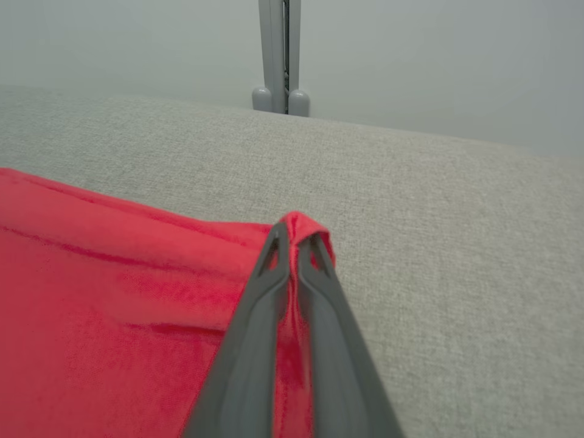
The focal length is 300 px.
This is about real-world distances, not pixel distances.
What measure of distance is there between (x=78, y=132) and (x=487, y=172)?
334 millimetres

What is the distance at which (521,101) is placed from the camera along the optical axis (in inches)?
17.79

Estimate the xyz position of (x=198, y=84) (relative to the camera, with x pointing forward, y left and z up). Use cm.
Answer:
(56.7, 18.2, 26.1)

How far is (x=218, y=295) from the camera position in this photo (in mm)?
143

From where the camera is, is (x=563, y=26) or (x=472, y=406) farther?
(x=563, y=26)

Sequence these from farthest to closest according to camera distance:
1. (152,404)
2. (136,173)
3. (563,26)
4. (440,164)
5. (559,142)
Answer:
1. (559,142)
2. (563,26)
3. (440,164)
4. (136,173)
5. (152,404)

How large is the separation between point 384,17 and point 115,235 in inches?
18.04

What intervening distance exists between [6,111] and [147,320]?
0.285 meters

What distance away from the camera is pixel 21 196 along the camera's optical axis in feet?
0.576

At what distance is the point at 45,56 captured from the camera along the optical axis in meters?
0.603

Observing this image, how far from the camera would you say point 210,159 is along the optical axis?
0.732 feet

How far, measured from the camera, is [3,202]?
0.174 m

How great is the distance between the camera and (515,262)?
0.168 meters

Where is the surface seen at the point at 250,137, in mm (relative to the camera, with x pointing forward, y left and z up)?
(251, 35, 70)

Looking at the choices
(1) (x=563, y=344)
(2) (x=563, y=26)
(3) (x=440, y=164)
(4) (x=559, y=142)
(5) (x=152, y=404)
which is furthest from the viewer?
(4) (x=559, y=142)

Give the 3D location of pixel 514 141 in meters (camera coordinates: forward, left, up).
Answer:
(0.502, -0.389, 0.136)

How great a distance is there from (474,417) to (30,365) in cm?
18.9

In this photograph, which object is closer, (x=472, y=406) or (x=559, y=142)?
(x=472, y=406)

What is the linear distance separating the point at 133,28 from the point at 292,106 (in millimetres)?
312

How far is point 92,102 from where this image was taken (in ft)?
0.944

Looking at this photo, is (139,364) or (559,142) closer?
(139,364)

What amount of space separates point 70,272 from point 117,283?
27mm

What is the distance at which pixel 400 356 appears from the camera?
0.133m
